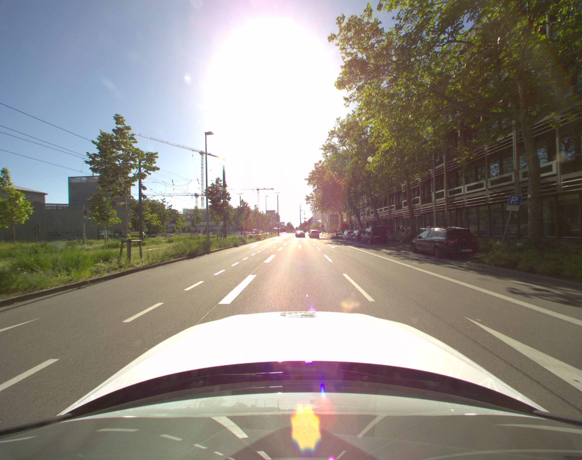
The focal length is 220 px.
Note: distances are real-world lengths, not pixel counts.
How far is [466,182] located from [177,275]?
26.9 metres

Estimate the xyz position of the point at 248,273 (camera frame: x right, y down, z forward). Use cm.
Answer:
(-160, 152, 744)

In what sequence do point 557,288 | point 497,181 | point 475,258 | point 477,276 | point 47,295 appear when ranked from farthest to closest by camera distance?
point 497,181 → point 475,258 → point 477,276 → point 557,288 → point 47,295

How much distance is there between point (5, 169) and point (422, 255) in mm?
42327

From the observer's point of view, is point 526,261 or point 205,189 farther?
point 205,189

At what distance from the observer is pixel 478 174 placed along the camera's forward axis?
20981 mm

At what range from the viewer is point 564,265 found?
632cm

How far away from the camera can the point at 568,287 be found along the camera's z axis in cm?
563

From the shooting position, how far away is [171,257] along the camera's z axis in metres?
11.0

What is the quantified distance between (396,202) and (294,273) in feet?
111

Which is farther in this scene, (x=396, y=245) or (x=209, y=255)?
(x=396, y=245)

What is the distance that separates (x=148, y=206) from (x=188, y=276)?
50.1 m

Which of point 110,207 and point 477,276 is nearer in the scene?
point 477,276

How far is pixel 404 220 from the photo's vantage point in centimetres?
3599

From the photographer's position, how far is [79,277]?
241 inches

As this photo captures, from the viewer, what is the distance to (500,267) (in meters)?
7.98

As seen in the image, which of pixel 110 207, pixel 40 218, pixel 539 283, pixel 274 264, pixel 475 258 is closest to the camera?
pixel 539 283

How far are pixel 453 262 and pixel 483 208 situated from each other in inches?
687

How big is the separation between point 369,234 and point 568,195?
13.5 meters

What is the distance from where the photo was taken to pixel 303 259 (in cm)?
1075

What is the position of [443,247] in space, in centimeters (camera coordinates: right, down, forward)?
(759, 96, 1112)

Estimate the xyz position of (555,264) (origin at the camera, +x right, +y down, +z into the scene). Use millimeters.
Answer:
(8290, 1117, 6925)

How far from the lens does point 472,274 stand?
23.4ft
